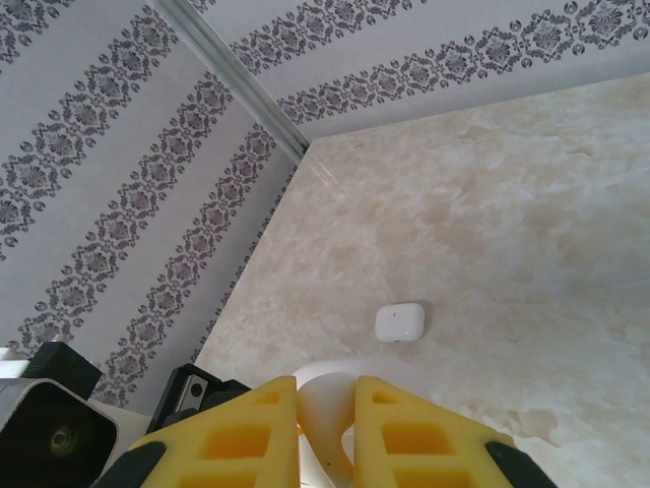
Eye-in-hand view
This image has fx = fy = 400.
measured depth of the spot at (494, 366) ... 38.7 cm
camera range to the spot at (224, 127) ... 77.2 cm
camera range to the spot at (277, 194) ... 87.1 cm
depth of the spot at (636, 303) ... 34.6 cm
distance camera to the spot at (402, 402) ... 7.8 cm
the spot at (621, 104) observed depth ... 46.0 cm
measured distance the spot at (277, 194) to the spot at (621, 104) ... 61.0 cm
